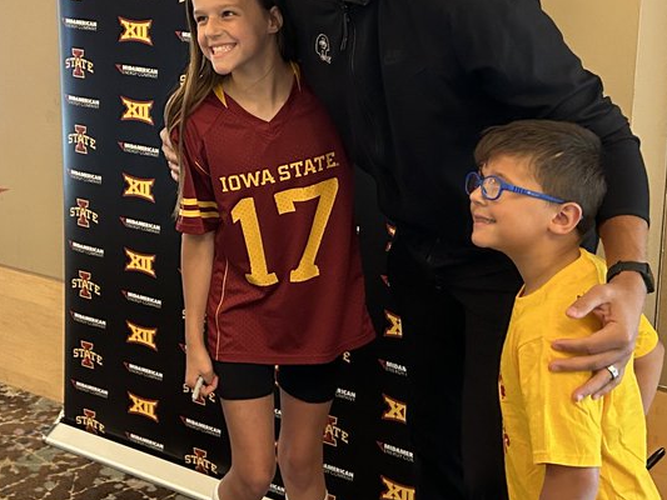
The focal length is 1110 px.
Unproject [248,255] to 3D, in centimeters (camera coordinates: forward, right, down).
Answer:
(215, -17, 1)

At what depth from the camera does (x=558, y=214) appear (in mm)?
1586

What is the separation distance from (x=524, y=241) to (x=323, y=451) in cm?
127

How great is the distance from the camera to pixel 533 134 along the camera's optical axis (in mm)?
1601

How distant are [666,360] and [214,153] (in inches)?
52.3

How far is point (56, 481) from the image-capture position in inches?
123

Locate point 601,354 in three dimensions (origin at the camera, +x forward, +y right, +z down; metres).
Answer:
(1.49, 0.35, 0.13)

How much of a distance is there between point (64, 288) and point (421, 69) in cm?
193

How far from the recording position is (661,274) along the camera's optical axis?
2.73m

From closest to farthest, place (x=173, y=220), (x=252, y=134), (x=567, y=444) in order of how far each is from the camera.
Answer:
(x=567, y=444) → (x=252, y=134) → (x=173, y=220)

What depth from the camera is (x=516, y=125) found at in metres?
1.63

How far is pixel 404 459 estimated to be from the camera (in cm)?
274

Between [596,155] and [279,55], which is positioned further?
[279,55]

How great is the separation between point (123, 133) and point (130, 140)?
3cm

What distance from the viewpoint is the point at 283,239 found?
214cm

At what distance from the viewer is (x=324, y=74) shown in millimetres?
2026

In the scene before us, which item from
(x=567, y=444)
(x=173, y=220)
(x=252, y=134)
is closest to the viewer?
(x=567, y=444)

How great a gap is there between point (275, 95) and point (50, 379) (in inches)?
73.7

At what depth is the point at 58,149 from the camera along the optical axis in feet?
10.9

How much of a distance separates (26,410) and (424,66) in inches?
87.7

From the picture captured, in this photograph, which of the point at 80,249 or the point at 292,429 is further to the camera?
the point at 80,249

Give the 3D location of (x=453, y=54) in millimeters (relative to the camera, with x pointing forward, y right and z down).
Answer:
(1754, 190, -311)

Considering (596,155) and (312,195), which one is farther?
(312,195)
